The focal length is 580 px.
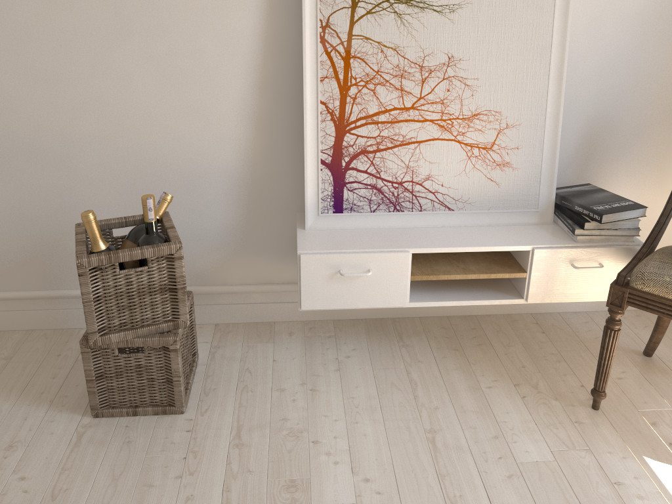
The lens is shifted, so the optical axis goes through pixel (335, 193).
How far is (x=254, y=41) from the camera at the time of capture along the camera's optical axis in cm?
188

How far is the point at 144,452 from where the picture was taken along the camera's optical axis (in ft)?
5.24

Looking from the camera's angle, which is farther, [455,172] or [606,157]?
[606,157]

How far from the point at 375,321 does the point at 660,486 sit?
1.04 meters

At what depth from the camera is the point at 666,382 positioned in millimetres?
1895

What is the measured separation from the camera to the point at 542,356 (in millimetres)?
2028

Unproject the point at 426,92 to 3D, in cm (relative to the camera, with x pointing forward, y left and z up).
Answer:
(187, -29, 33)

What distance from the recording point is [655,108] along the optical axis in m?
2.06

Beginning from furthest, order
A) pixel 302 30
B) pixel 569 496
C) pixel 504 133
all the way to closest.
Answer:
pixel 504 133 → pixel 302 30 → pixel 569 496

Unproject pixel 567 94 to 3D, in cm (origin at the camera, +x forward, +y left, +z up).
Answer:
(202, -81, 34)

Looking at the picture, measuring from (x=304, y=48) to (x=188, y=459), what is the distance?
1235 millimetres

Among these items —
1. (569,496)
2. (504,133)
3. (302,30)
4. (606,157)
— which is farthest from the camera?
(606,157)

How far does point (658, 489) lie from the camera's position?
4.90 feet

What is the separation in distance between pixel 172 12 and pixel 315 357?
1.24 m

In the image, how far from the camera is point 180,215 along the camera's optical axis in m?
2.06

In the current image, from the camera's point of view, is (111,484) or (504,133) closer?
(111,484)

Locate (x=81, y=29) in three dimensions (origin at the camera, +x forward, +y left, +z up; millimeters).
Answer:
(1828, 805, 519)

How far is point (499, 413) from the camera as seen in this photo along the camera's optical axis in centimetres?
175

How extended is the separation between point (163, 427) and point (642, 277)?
1.43m

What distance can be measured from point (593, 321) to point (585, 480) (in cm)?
85

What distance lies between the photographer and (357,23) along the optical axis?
181 cm

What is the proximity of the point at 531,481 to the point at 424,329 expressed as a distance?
728 millimetres

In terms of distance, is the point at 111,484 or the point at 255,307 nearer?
the point at 111,484
